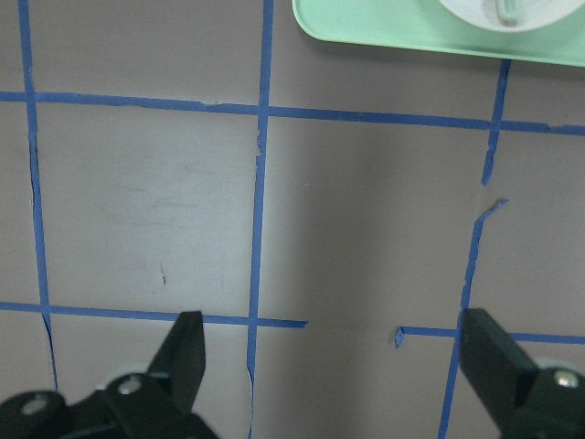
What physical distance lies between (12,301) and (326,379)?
37.7 centimetres

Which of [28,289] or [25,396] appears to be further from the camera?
[28,289]

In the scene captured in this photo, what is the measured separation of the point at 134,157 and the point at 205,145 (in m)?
0.076

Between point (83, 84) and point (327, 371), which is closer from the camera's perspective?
point (83, 84)

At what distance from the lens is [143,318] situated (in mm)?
495

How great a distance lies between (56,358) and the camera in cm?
50.9

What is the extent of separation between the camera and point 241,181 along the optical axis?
45.7cm

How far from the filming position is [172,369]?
0.111 m

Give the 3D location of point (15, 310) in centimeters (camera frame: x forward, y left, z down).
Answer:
(49.4, 33.1, 10.7)

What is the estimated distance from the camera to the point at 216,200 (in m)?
0.461

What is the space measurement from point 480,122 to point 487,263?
6.16 inches

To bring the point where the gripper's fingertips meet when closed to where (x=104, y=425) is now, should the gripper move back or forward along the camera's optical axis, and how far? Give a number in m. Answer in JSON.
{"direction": "back", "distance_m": 0.067}

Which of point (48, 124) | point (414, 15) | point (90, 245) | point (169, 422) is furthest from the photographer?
point (90, 245)

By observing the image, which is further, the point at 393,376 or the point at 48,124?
the point at 393,376

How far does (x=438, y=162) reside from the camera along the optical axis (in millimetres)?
451

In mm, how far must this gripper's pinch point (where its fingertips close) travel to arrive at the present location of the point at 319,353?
367

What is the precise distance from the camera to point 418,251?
47.5 cm

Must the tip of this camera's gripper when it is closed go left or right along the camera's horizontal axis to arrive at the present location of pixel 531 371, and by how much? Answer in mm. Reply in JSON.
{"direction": "right", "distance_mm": 47}

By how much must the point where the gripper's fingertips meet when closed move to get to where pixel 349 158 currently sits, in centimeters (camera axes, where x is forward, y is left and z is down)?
(29.2, -4.1, -10.1)

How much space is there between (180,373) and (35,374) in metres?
0.511

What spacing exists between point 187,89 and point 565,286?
1.534 feet

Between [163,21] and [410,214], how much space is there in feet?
1.053

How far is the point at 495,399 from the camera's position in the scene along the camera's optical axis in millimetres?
117

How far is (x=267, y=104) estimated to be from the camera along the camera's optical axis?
0.438 meters

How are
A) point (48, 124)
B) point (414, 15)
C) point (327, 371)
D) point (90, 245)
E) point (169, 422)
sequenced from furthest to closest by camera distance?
point (327, 371), point (90, 245), point (48, 124), point (414, 15), point (169, 422)

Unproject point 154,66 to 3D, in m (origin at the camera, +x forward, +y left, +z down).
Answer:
(0.430, 0.147, -0.153)

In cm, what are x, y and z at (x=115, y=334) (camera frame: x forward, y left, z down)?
(50.0, 21.6, 13.6)
